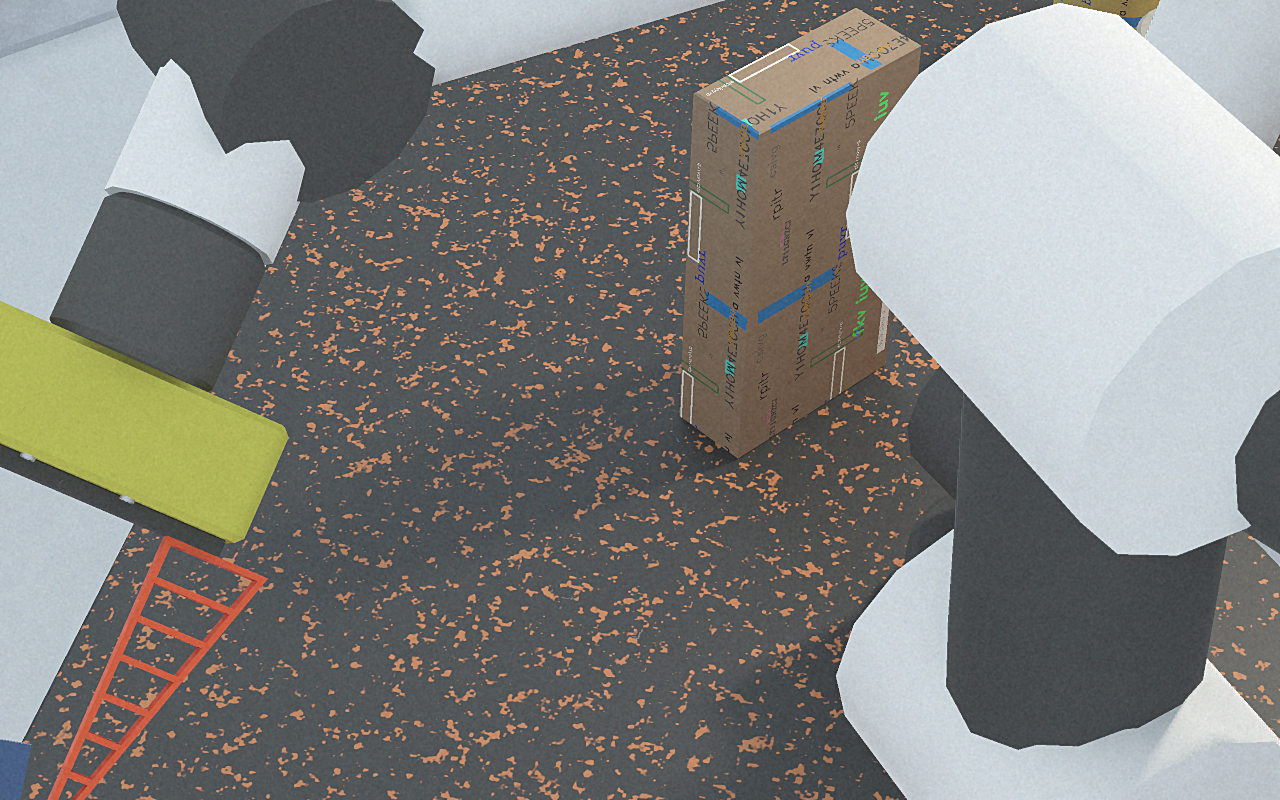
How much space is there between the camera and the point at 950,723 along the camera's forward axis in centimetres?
83.9

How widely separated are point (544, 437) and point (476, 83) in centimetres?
28.1

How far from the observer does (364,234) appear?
4.240ft

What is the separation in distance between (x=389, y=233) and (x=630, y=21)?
1.453ft

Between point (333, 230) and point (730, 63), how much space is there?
25.2 cm

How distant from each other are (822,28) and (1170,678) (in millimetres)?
407

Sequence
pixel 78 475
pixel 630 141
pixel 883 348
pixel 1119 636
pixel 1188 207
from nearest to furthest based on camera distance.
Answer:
pixel 1188 207, pixel 1119 636, pixel 78 475, pixel 883 348, pixel 630 141

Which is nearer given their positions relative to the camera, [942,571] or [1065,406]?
[1065,406]

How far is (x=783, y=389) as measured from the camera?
1.17m

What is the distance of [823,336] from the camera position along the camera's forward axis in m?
1.17

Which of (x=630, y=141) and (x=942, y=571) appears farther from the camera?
(x=630, y=141)

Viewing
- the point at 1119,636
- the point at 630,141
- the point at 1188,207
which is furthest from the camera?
the point at 630,141

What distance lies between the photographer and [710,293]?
3.717 ft

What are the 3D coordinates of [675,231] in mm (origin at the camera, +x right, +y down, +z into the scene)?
(18, -84, 1300)

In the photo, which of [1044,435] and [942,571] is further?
[942,571]

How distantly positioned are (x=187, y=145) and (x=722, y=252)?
0.33 meters

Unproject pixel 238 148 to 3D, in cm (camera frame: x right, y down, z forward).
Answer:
(-12.9, -8.1, 83.6)

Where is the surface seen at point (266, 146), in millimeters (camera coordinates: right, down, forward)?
(-121, -82, 841)

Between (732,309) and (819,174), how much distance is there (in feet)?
0.23

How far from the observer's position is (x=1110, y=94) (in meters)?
0.70

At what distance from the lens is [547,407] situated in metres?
1.20

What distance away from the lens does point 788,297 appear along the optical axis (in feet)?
3.73

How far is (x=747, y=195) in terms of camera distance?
108.0cm
